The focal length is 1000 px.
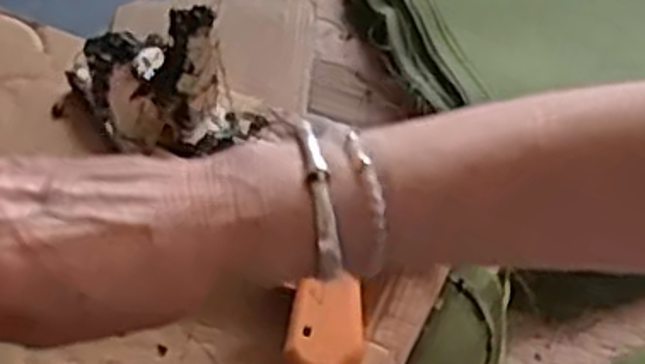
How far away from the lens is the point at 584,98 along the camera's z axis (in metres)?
0.371

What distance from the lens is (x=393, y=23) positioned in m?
1.268

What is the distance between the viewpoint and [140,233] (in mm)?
328

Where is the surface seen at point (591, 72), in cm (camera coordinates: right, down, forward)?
(32.5, -13.2, 119.6)

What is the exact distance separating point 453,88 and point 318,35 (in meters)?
0.235

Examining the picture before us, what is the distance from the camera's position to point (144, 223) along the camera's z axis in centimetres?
33.0

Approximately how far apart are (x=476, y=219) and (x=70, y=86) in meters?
0.516

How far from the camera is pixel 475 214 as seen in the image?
14.22 inches

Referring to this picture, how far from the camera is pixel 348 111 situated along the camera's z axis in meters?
1.257

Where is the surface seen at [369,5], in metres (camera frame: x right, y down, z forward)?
(0.063, -0.231, 1.330)

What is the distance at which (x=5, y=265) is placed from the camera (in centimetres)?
30.7

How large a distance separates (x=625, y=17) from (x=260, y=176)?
3.250 ft

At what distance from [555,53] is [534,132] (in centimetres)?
88.1

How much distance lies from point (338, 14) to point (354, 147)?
3.408ft

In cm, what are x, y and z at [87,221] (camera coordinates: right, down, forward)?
(-7.3, 1.2, 32.2)

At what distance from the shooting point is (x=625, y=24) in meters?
1.222

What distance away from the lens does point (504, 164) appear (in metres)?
0.356
